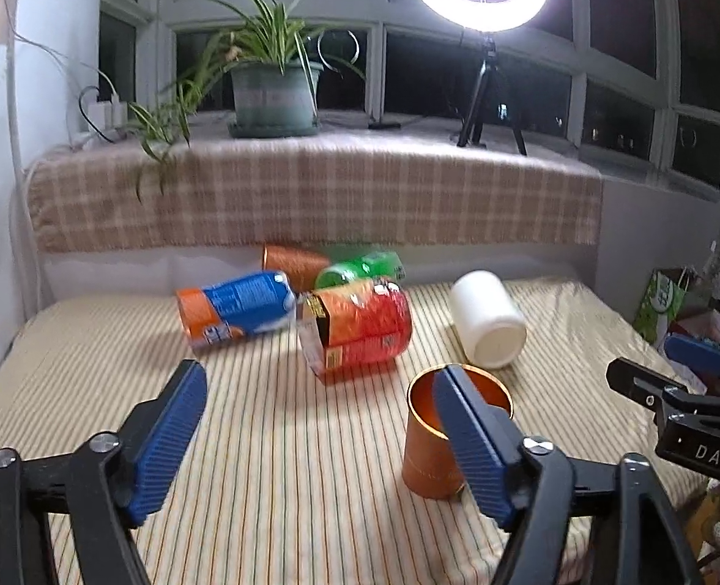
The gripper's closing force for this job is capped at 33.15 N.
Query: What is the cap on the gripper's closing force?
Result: The closing force is capped at 33.15 N.
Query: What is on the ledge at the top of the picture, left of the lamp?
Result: A potted plant with long leaves.
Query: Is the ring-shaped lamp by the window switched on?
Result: Yes, it is lit.
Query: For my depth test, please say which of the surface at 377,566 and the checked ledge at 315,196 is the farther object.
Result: checked ledge at 315,196
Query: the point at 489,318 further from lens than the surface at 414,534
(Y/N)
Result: Y
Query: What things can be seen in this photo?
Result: Copper-coloured cups, a white container, a red package, a blue and orange container, a green item, a potted plant, a lamp on a tripod, striped and checked cloths, windows and gripper fingers.
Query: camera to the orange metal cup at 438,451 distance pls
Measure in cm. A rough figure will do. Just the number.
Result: 21
